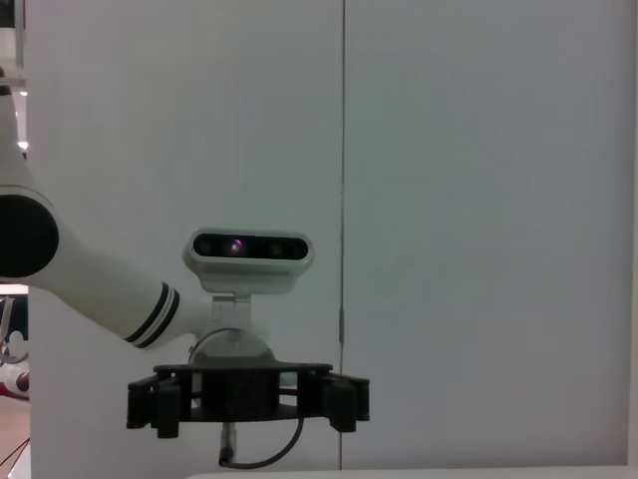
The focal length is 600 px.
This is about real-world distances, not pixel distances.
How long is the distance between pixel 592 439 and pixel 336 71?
562mm

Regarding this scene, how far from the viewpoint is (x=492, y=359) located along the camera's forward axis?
29.90 inches

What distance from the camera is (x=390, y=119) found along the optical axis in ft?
2.40

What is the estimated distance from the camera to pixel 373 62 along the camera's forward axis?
2.370 feet

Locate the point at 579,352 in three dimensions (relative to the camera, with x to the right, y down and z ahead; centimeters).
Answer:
(31.9, 14.1, 76.6)

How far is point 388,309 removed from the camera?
29.38 inches

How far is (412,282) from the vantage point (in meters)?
0.75

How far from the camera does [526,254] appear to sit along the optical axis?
754 millimetres

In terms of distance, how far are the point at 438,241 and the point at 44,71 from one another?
1.660ft

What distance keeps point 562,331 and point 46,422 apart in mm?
636

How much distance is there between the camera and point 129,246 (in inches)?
28.45

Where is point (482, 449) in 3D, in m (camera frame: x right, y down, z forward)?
(0.198, 0.263, 0.768)

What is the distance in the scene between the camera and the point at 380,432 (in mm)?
758

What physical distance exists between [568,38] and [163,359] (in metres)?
0.62

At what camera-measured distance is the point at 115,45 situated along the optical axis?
70.9cm

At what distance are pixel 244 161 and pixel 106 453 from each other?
38.5 centimetres

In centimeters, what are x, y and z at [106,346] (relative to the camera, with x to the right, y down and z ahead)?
(-25.9, 12.5, 71.7)

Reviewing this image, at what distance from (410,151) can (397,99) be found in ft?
0.21
